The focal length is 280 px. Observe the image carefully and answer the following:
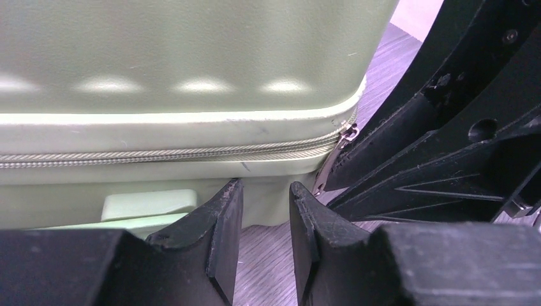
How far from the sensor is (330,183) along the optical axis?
0.166m

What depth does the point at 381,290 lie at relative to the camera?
38 millimetres

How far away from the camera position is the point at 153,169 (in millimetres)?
124

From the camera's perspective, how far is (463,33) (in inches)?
4.58

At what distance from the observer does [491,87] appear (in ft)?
0.337

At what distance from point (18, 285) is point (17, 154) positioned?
0.099m

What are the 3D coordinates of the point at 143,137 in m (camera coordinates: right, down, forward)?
(-0.049, -0.007, 0.106)

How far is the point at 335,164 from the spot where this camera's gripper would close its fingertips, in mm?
41

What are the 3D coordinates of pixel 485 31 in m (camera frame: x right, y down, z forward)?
(0.092, -0.053, 0.117)

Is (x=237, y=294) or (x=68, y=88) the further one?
(x=237, y=294)

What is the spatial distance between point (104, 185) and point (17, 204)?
45 millimetres

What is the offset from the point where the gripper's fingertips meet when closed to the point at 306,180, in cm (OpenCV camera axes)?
(2.3, -0.3, 0.9)

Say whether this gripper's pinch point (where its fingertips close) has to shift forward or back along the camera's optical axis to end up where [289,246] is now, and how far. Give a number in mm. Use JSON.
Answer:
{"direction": "forward", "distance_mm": 86}

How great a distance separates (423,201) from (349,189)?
0.136 feet

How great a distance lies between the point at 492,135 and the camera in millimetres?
103

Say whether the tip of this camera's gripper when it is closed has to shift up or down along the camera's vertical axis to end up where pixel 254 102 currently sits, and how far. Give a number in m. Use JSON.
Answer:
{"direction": "up", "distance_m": 0.038}

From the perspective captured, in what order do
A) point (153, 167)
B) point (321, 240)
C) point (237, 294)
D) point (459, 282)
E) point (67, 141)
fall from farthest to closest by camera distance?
point (237, 294) → point (153, 167) → point (67, 141) → point (321, 240) → point (459, 282)

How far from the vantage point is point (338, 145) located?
0.140 metres

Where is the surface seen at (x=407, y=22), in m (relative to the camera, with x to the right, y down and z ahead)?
(0.262, -0.253, 0.522)

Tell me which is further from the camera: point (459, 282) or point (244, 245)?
point (244, 245)

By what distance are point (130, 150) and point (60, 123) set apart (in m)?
0.024

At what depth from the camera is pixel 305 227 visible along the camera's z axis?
8.8 centimetres

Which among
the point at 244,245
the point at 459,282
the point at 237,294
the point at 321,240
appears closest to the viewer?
the point at 459,282

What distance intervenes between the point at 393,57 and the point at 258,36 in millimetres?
435

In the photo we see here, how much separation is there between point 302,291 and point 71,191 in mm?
119

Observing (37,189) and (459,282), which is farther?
(37,189)

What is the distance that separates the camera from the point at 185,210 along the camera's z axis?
0.470 ft
